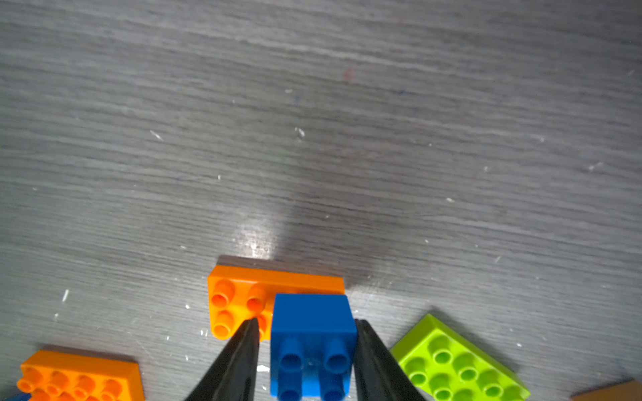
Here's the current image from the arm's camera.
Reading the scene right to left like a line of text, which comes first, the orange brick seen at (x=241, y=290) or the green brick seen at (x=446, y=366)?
the green brick
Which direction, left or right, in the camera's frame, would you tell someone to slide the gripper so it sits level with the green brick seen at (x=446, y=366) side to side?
right
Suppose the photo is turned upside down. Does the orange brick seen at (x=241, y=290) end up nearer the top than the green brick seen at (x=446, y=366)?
no
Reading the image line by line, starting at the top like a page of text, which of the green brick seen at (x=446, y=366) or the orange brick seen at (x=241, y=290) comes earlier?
the orange brick
